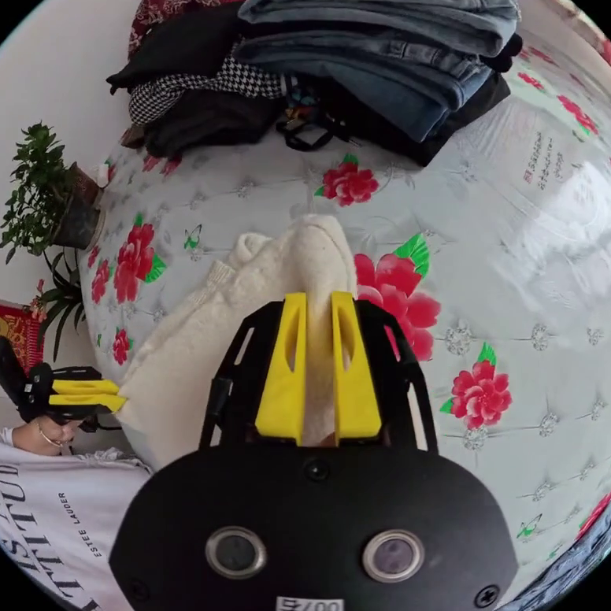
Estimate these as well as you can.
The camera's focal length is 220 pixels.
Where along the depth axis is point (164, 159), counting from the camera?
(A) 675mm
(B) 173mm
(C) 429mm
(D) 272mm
C
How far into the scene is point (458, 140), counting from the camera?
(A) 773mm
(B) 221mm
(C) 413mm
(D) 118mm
B
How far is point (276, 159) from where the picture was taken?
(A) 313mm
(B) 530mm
A
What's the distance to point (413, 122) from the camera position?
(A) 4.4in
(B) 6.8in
B
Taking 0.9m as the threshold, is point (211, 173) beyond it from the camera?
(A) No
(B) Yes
A
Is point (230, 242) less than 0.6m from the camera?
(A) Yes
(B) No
A
